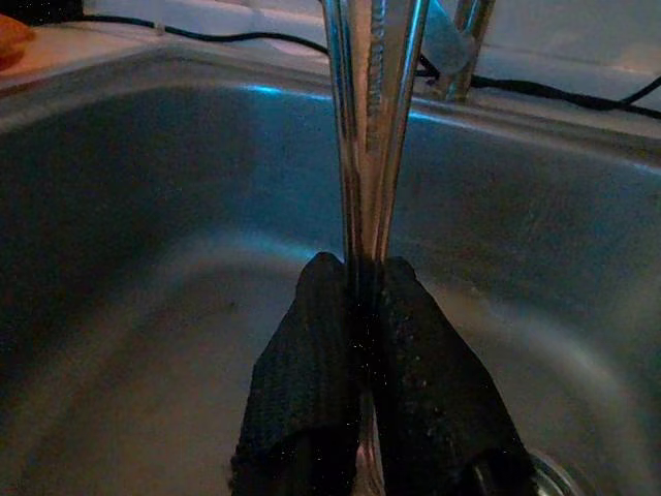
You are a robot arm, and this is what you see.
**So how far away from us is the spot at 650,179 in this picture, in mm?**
The spot at 650,179 sits about 274 millimeters away.

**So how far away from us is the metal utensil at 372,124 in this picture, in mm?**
The metal utensil at 372,124 sits about 75 millimeters away.

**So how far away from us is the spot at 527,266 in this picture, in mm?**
The spot at 527,266 sits about 332 millimeters away.

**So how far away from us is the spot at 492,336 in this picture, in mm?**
The spot at 492,336 sits about 350 millimeters away.

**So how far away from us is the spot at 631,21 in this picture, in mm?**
The spot at 631,21 sits about 320 millimeters away.

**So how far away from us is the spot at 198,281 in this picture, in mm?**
The spot at 198,281 sits about 361 millimeters away.

